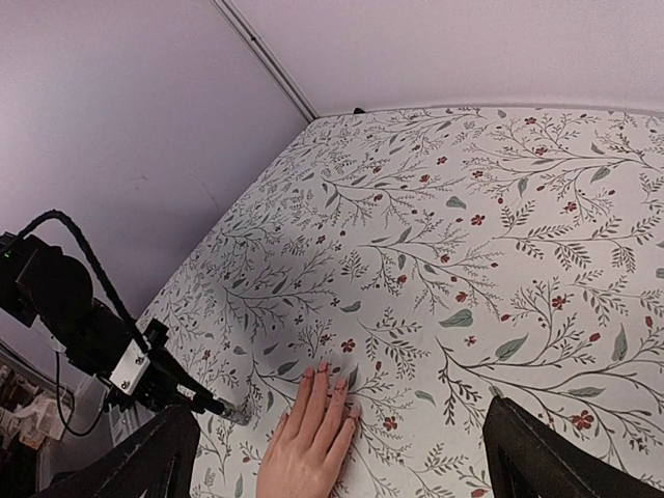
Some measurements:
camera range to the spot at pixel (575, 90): 38.7 centimetres
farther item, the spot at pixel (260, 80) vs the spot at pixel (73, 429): the spot at pixel (260, 80)
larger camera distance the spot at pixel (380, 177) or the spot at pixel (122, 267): the spot at pixel (122, 267)
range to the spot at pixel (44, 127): 56.5 centimetres
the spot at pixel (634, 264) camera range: 23.1 centimetres
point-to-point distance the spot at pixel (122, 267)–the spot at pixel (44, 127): 38.4 centimetres
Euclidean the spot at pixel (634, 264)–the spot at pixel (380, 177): 38.5 centimetres
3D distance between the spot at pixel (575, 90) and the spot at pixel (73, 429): 119.3 centimetres
